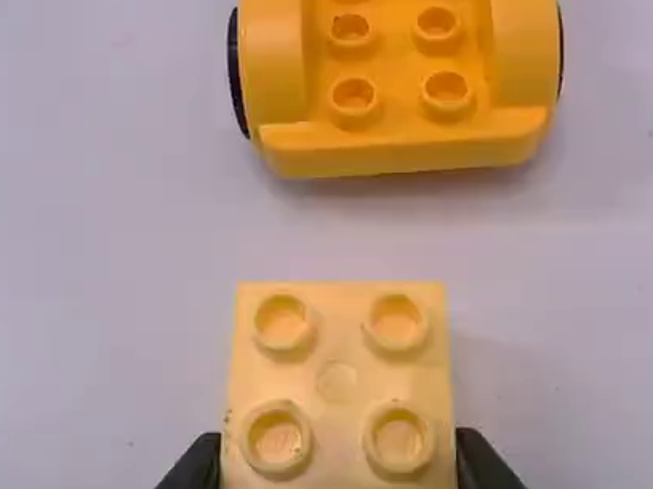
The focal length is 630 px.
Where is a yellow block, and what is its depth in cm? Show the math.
Location: (416, 61)
Endpoints: (242, 69), (560, 45)
Apparent size = √((560 − 242)² + (69 − 45)²) = 319 px
Real size ≈ 5.5 cm
Distance = focal length × real size ÷ apparent size = 630 × 5.5 ÷ 319 = 10.9 cm
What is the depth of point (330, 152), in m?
0.111
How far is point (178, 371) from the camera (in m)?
0.114
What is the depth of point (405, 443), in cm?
8.5
